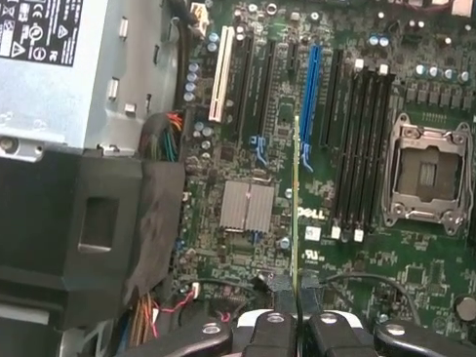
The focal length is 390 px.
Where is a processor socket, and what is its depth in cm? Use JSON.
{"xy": [428, 160], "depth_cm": 34.7}
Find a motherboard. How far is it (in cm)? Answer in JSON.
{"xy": [411, 99], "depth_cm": 34.8}
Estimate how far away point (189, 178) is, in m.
0.353
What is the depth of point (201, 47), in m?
0.358
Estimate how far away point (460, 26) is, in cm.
35.2
